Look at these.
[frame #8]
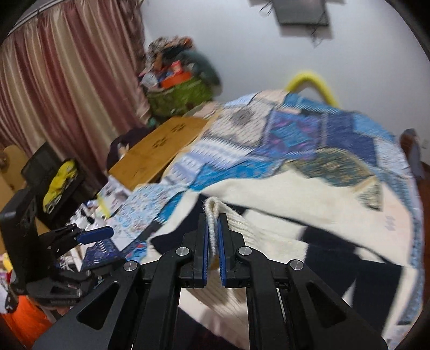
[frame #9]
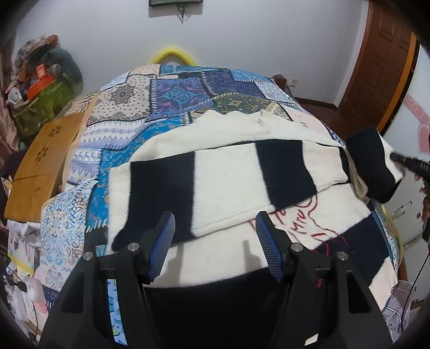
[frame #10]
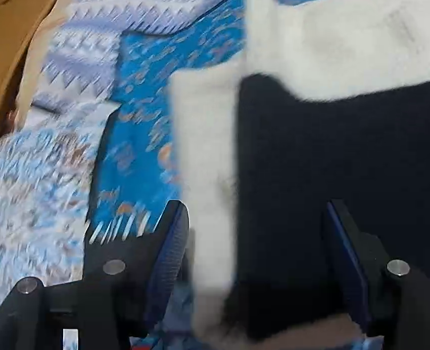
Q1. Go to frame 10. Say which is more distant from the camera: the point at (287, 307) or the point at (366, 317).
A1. point at (287, 307)

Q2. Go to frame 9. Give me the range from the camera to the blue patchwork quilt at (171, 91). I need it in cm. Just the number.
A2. 50.5

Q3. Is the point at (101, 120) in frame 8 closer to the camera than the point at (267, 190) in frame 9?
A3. nope

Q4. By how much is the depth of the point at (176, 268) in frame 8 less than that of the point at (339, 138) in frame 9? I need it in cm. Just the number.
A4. 26.0

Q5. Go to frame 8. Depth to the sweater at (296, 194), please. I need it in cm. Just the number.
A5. 24.8

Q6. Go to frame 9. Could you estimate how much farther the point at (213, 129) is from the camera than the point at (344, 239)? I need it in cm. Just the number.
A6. 12.0

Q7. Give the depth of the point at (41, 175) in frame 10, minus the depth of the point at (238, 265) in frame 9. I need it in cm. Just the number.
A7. 6.2

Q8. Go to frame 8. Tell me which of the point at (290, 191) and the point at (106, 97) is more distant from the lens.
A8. point at (106, 97)

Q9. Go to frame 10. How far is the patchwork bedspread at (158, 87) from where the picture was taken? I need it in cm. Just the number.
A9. 28.9

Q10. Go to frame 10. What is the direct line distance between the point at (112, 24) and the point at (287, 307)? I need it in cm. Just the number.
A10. 34.3

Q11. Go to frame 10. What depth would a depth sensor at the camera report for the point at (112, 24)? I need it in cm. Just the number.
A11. 32.0

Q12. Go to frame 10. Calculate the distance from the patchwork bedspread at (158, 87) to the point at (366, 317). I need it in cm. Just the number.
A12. 27.0

